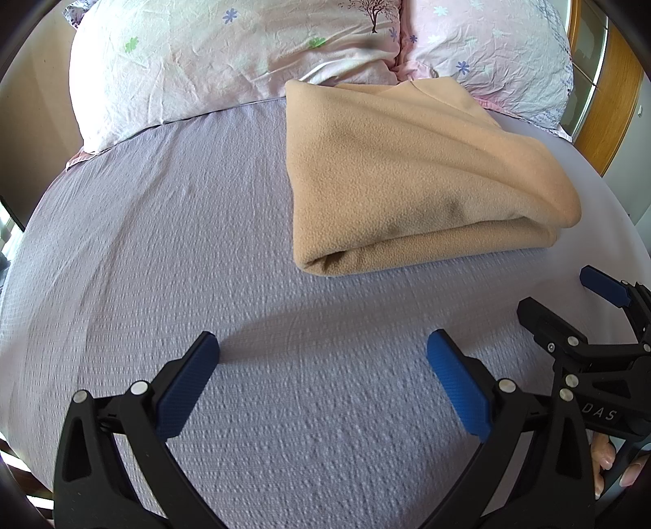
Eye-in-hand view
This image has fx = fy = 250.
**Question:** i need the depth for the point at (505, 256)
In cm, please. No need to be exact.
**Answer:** About 14 cm.

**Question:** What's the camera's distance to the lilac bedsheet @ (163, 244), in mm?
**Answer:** That's 143 mm.

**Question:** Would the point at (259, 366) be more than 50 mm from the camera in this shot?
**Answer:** Yes

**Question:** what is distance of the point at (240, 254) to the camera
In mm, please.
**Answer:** About 138 mm from the camera.

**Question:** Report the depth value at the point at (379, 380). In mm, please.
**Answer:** The point at (379, 380) sits about 102 mm away.

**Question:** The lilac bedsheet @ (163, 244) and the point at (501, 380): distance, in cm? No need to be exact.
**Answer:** Around 19 cm.

